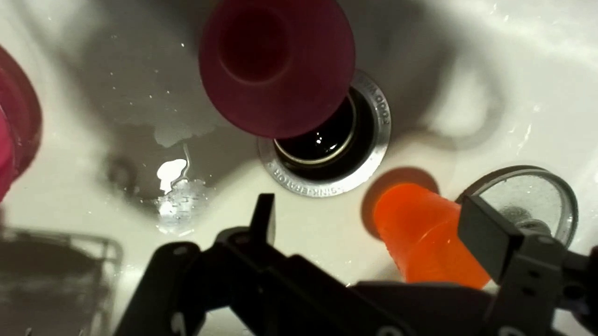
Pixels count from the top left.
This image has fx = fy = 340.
depth of point 149,201
Measure in meters. 0.258 meters.
Check which of point 73,21 and point 369,80 is farther from the camera. Point 369,80.
Find the depth of point 155,302. Measure in meters. 0.085 meters.
Camera-to-orange cup at 416,234 range? Measure in meters. 0.234 meters.
Distance of point 220,130 from the lens? Measure in meters. 0.253 meters.
